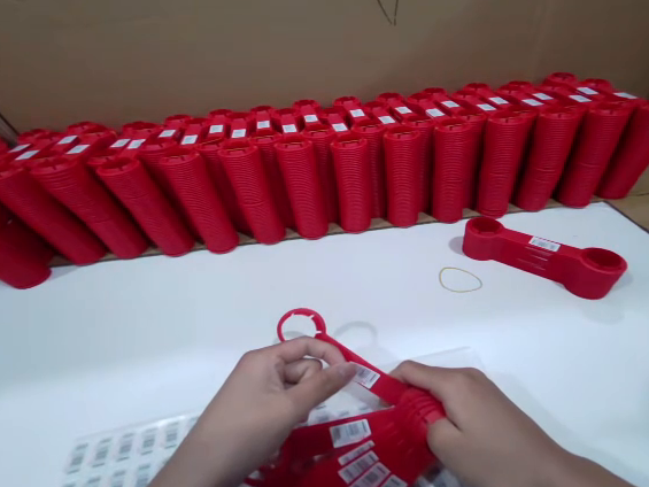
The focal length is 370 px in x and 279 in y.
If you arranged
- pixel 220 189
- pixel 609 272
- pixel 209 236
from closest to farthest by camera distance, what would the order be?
pixel 609 272
pixel 220 189
pixel 209 236

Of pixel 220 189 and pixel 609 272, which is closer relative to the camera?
pixel 609 272

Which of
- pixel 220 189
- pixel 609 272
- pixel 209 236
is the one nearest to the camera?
pixel 609 272

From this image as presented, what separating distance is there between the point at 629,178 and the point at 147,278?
61.9 centimetres

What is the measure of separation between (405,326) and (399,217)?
0.588ft

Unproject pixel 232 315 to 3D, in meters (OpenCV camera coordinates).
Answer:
(-0.097, 0.096, 0.435)

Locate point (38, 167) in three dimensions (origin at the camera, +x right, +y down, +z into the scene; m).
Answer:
(-0.278, -0.101, 0.374)

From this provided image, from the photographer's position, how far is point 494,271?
0.411m

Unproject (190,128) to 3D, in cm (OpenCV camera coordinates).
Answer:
(-16.7, -19.1, 44.6)

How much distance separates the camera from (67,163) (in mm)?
382

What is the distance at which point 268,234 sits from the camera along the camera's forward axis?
489 mm

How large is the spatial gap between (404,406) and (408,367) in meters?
0.029

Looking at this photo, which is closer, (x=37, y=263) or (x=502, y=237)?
(x=502, y=237)

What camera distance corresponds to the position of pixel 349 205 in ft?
1.496

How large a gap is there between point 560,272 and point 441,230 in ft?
0.487

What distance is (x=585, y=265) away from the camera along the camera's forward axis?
0.338 m

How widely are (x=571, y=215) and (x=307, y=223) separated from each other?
34.5cm

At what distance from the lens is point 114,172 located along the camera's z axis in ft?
1.223

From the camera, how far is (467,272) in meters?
0.417

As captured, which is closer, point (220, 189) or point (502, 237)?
point (502, 237)

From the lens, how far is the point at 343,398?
0.338 metres

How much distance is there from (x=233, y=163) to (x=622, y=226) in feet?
1.552

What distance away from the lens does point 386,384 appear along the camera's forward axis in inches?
11.41
